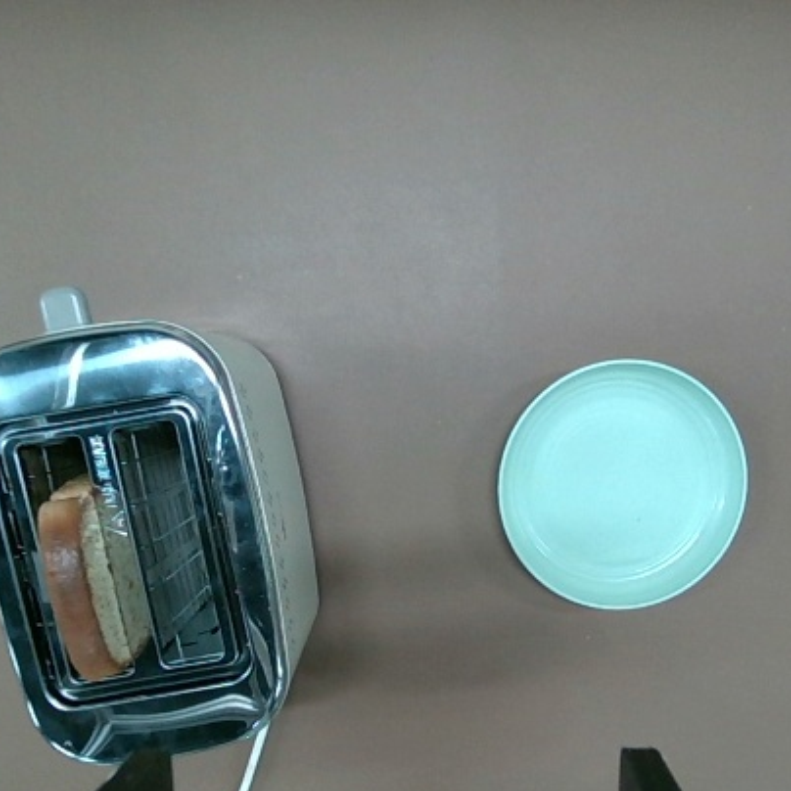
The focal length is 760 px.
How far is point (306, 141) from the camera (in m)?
0.567
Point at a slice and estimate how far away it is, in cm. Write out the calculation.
Pixel: (94, 582)
Opposite edges: (68, 484), (117, 671)
Apparent size = sqrt((117 - 68)^2 + (671 - 484)^2) = 193 px
Physical size ≈ 10.3 cm
Distance = focal length * physical size / apparent size = 760 * 10.3 / 193 = 40.6 cm
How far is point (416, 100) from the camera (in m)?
0.567
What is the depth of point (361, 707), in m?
0.631
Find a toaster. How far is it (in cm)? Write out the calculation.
Pixel: (151, 410)
Opposite edges: (103, 323), (189, 751)
Apparent size = sqrt((189 - 103)^2 + (751 - 323)^2) = 437 px
Physical size ≈ 24.5 cm
Distance = focal length * physical size / apparent size = 760 * 24.5 / 437 = 42.6 cm
